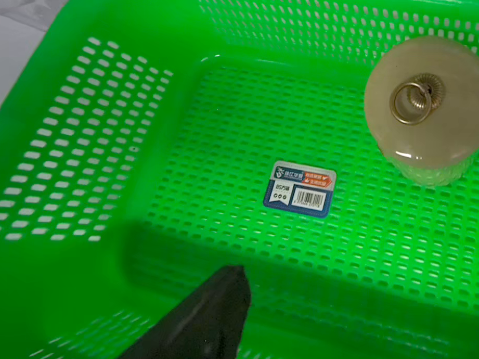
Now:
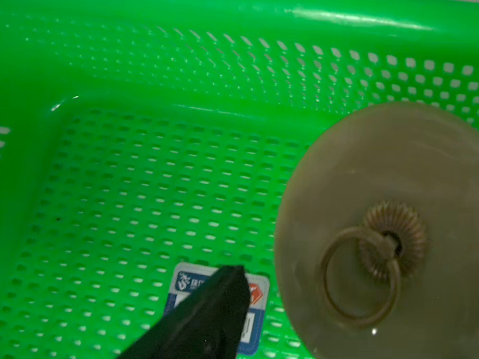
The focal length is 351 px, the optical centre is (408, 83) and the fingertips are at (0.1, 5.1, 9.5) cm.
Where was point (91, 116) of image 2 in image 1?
[219, 71]
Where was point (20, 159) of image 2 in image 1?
[174, 94]
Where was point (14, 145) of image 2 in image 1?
[173, 84]
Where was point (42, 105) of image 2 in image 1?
[191, 61]
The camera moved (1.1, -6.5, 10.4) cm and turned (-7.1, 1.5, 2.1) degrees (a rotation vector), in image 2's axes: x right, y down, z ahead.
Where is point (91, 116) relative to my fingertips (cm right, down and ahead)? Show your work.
In image 1: (219, 71)
Lens distortion: small
Corrected for the turn = (219, 71) rotated by (7.1, -1.5, -2.1) degrees = (204, 34)
Shift in x = 204 − 91 = 113 px
Pixels from centre = 204 − 408 = -204 px
Depth = (focal length × move right − pixels from centre × move ahead) / shift = (351 × 1.1 − (-204) × 10.4) / 113 = (386.1 − (-2121.6)) / 113 = 2507.7 / 113 = 22.2 cm
Right of the camera ≈ -20.2 cm
Down from the camera ≈ 1.9 cm
Offset = (right, down, depth) − fingertips = (-20.2, 1.9, 22.2) − (0.1, 5.1, 9.5) = (-20.3, -3.2, 12.7) cm
If I closed now, would that point be between the fingertips? no
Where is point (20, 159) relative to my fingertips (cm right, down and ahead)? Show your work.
In image 1: (174, 94)
Lens distortion: small
Corrected for the turn = (174, 94) rotated by (7.1, -1.5, -2.1) degrees = (160, 59)
Shift in x = 160 − 20 = 140 px
Pixels from centre = 160 − 408 = -248 px
Depth = (focal length × move right − pixels from centre × move ahead) / shift = (351 × 1.1 − (-248) × 10.4) / 140 = (386.1 − (-2579.2)) / 140 = 2965.3 / 140 = 21.2 cm
Right of the camera ≈ -23.6 cm
Down from the camera ≈ 4.3 cm
Offset = (right, down, depth) − fingertips = (-23.6, 4.3, 21.2) − (0.1, 5.1, 9.5) = (-23.7, -0.8, 11.7) cm
If I closed now, would that point be between the fingertips? no
